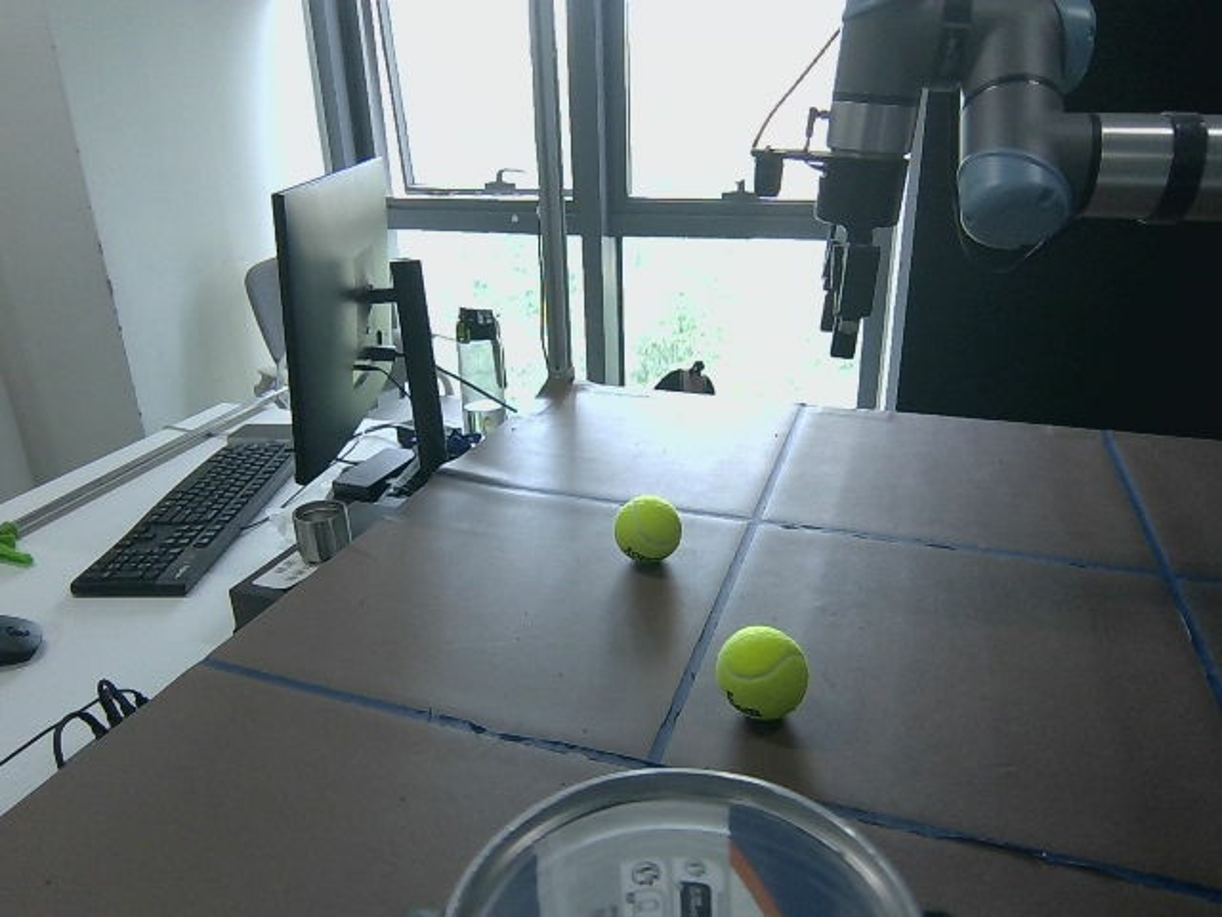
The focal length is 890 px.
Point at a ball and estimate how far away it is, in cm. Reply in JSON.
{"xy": [760, 660], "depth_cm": 64.2}
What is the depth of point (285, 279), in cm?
92.9
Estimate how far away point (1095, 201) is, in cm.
64.9
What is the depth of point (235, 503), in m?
1.240
